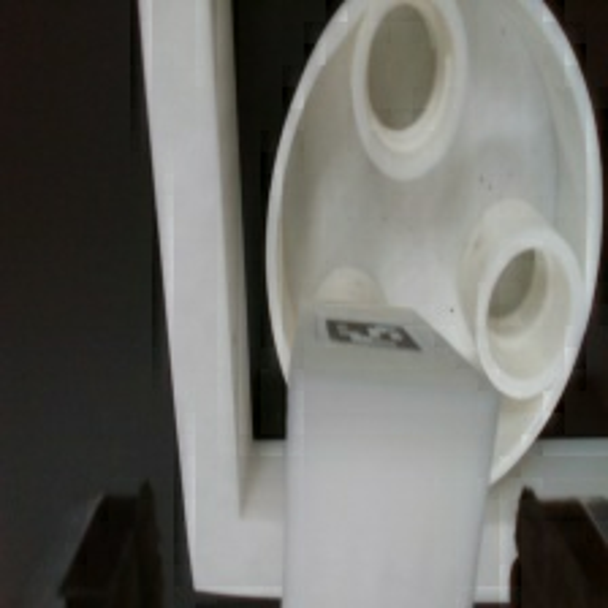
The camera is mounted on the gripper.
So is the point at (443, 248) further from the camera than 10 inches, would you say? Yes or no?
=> no
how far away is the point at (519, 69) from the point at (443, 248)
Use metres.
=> 0.040 metres
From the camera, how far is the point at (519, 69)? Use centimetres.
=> 13.9 centimetres
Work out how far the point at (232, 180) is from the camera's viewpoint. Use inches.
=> 5.7 inches
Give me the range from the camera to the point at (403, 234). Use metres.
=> 0.153 metres
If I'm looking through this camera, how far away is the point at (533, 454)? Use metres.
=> 0.173 metres
